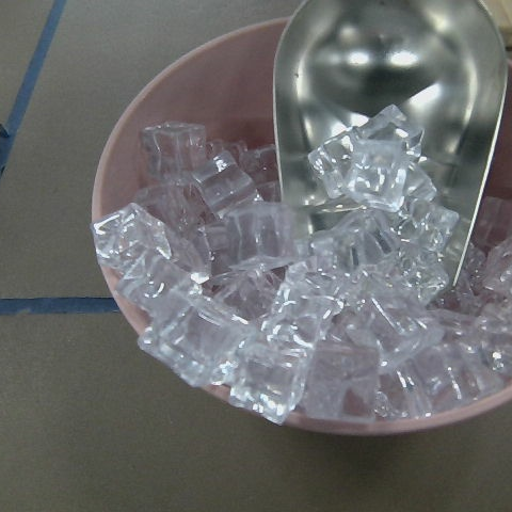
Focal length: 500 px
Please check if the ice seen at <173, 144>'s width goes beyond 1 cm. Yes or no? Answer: yes
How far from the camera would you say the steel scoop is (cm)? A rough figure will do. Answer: 23 cm
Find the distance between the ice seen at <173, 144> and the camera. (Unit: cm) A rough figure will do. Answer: 23 cm
